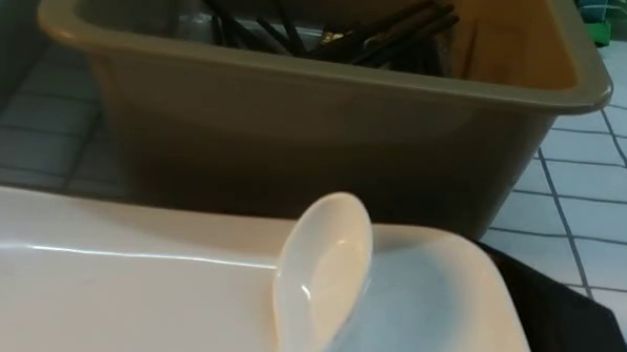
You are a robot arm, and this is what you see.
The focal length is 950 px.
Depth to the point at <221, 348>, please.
~33.8 cm
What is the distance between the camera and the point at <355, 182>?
~41.4 cm
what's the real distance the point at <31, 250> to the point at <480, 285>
~17.5 cm
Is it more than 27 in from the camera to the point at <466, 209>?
no
